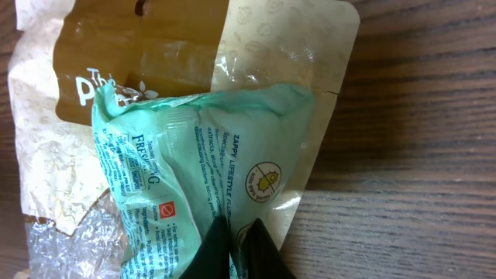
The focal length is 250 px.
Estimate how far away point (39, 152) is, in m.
0.10
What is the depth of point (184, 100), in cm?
7.8
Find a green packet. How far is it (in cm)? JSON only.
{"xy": [198, 151], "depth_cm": 7.7}
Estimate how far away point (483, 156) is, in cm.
7.9
